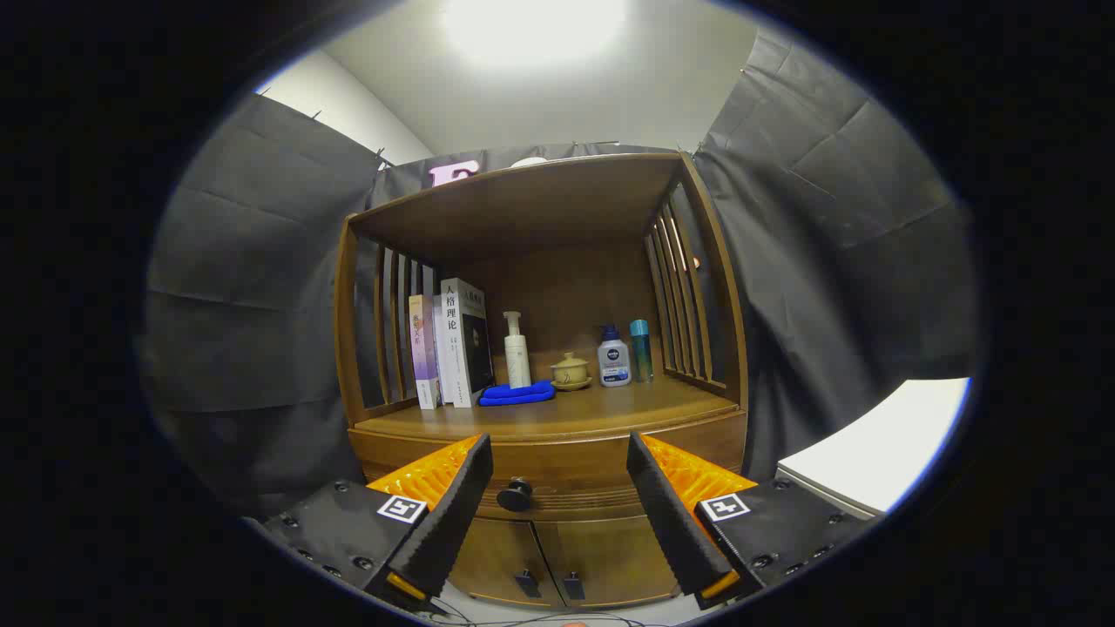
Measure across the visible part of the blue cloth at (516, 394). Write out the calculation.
True size ~ 13.3 cm
Edge pixels: (480, 398), (554, 390)
Size in pixels = sqrt((554 - 480)**2 + (398 - 390)**2) = 74 px
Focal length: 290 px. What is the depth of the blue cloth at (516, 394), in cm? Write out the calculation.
Depth = focal length * true size / size in pixels = 290 * 13.3 / 74 = 52.1 cm
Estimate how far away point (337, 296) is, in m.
0.323
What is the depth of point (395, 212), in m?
0.358
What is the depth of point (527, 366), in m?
0.561
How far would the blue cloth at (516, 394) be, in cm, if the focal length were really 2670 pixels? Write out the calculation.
Depth = focal length * true size / size in pixels = 2670 * 13.3 / 74 = 479.9 cm
